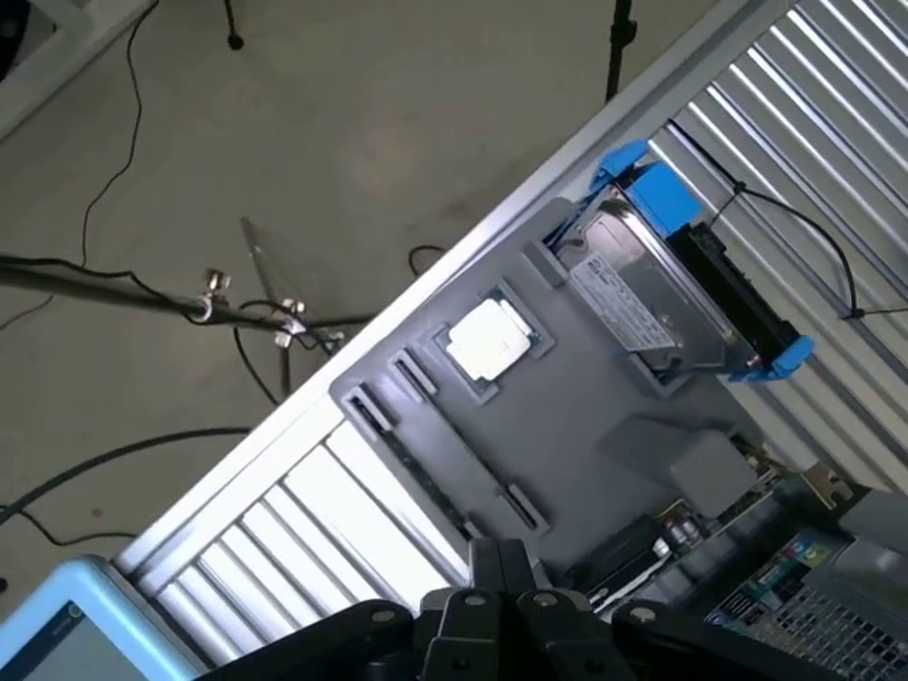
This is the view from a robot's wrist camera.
Q1. the square processor chip, width
Give it in centimetres. Digits only.
A1. 5.3

Q2. Please give distance of the thin metal stand near (114, 292) from the gray tray near (596, 413). Give it in centimetres. Digits only.
A2. 34.8

Q3. Is the blue carrier nearer to the camera than the square processor chip, or the other way round?
A3. blue carrier

Q4. Check which of the gray tray and the hard drive is farther from the camera.
A4. gray tray

Q5. Tell me the distance from the camera to the thin metal stand. Give it in centimetres. Digits only.
A5. 39.5

